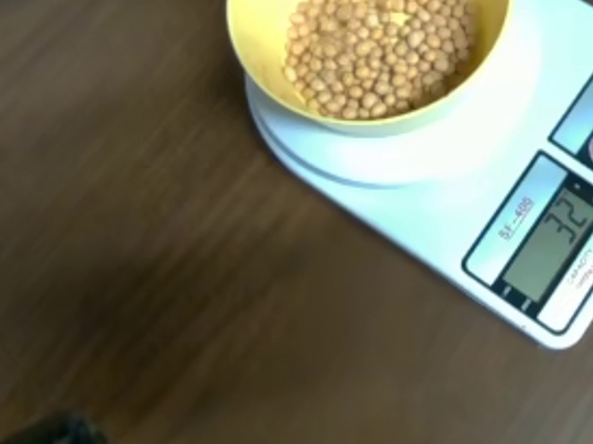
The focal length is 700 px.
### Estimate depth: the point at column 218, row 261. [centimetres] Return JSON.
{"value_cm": 35.8}

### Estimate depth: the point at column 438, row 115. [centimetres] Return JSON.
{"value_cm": 28.7}

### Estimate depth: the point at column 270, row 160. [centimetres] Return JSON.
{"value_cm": 36.7}

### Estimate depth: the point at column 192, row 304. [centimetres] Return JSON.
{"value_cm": 35.4}

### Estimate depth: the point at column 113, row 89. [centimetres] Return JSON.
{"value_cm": 40.2}

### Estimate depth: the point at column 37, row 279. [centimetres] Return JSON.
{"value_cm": 37.9}

